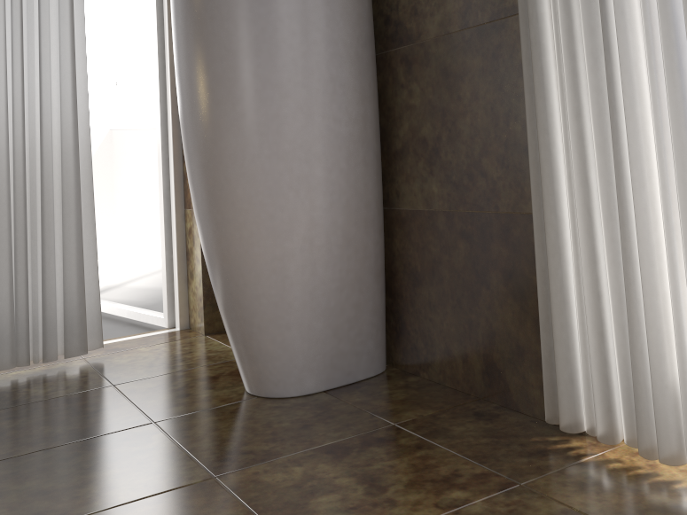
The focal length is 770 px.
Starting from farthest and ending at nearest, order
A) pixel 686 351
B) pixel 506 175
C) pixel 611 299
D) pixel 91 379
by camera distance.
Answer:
pixel 91 379, pixel 506 175, pixel 611 299, pixel 686 351

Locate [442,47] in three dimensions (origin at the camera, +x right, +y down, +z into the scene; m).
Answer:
(0.20, -0.42, 1.52)

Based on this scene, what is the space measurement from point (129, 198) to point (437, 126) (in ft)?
4.74

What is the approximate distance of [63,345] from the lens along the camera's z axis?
2.15 metres

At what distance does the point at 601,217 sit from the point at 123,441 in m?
0.94

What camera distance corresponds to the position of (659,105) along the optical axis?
1.05 m

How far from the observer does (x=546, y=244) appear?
126 centimetres

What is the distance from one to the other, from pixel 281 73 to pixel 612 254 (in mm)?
717

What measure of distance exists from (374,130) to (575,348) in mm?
637

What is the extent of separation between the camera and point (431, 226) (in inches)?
64.5

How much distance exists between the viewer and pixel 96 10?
9.12 ft

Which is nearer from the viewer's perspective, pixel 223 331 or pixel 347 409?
pixel 347 409

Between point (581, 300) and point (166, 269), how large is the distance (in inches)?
61.0

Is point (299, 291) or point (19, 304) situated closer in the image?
point (299, 291)

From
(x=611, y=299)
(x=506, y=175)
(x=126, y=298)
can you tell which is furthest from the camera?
(x=126, y=298)

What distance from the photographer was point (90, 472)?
1.39m

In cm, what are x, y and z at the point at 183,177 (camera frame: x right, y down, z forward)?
(-49, -25, 241)

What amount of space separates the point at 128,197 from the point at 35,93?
0.70 meters

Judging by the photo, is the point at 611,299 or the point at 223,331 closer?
the point at 611,299

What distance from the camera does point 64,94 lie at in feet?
6.68

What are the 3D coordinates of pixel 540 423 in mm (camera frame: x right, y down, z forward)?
(341, 277, 1418)

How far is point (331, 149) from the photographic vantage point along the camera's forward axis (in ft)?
5.10

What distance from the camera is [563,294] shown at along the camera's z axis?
1.25m
